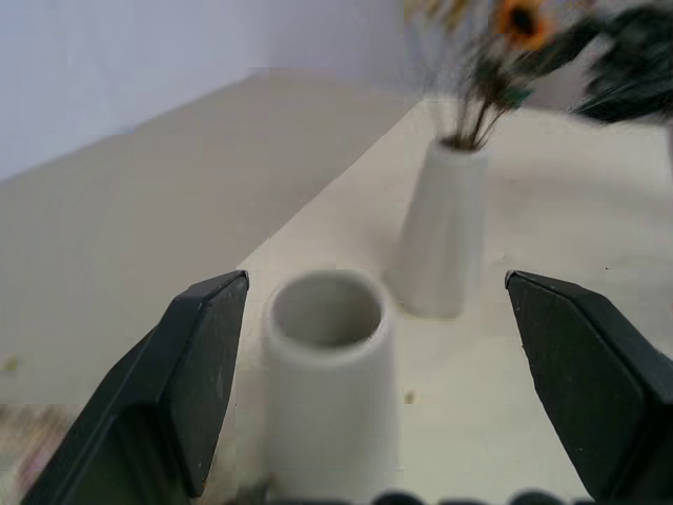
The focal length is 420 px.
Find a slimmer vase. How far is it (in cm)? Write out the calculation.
Location: (442, 242)
Edge pixels: (417, 314), (477, 143)
Size in the image = sqrt((477 - 417)**2 + (314 - 143)**2) = 181 px
Real size ~ 14.3 cm
Distance from the camera = focal length * real size / size in the image = 420 * 14.3 / 181 = 33.2 cm
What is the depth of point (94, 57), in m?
0.585
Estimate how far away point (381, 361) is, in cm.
17.0
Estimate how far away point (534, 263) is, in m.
0.395
